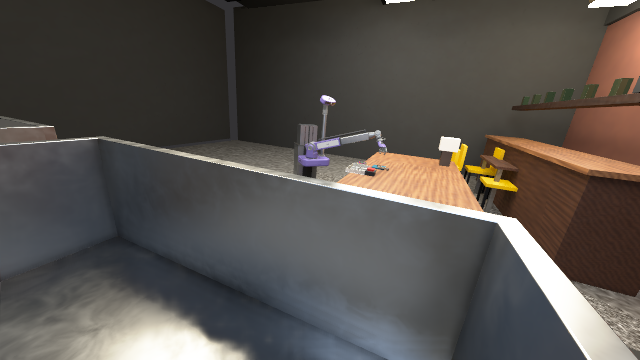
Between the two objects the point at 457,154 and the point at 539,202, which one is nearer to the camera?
the point at 539,202

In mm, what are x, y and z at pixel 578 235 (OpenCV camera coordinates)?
(2301, 494, 2064)

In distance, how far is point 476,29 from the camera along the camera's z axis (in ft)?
16.75

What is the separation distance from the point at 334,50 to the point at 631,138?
19.507 ft

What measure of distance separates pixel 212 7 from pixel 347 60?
184.52 inches

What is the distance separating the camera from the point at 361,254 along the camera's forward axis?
398mm

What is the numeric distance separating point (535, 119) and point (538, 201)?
144.14 inches

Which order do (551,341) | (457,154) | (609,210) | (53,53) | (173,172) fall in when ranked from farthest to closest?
(53,53) → (457,154) → (609,210) → (173,172) → (551,341)

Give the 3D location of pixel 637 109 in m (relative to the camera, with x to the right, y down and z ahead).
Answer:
(4.631, -1.028, 3.383)

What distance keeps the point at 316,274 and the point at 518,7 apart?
7.00 m

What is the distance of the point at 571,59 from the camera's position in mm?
4634

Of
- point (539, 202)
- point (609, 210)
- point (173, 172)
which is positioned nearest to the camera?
point (173, 172)

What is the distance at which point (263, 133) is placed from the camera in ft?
26.47

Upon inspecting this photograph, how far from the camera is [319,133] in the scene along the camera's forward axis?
284.23 inches

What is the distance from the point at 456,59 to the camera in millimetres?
5380

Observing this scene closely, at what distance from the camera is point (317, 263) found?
442 millimetres

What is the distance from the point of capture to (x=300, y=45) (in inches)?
266.93

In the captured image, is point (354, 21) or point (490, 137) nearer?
point (490, 137)

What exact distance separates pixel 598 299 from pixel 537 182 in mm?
1274

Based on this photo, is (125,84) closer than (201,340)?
No

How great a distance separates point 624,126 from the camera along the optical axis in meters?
3.54

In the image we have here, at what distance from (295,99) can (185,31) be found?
356.5 centimetres

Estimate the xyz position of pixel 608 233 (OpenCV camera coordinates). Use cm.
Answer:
(246.3, 45.7, 198.0)
